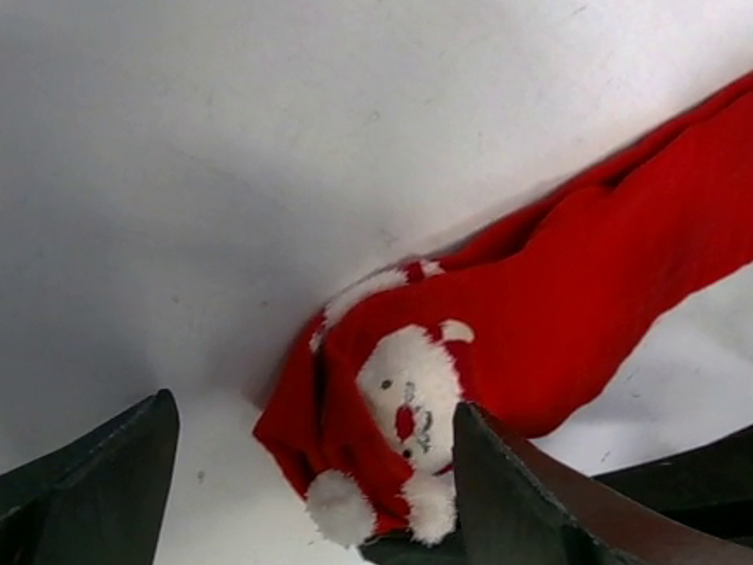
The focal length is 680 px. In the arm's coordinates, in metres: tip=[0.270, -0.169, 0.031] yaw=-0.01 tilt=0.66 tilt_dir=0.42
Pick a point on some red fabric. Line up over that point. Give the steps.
Red fabric: pixel (558, 289)
Where the gripper would land: (261, 360)
Gap right in the picture ≈ 0.092 m
Gap up in the picture ≈ -0.004 m
Picture right, in the arm's axes = (cos(yaw), sin(yaw)) = (cos(-0.01), sin(-0.01)) = (1.000, -0.010)
Picture up, in the arm's axes = (-sin(yaw), cos(yaw)) = (0.010, 1.000)
Move = gap right * picture right + gap up * picture up = 0.092 * (1.000, -0.010) + (-0.004) * (0.010, 1.000) = (0.092, -0.005) m
New position = tip + move = (0.270, -0.169) + (0.092, -0.005) = (0.362, -0.174) m
Distance to move = sqrt(0.092^2 + (-0.005)^2) = 0.092 m
Lined up to begin with (within 0.02 m)? 0.092 >= 0.02, so no
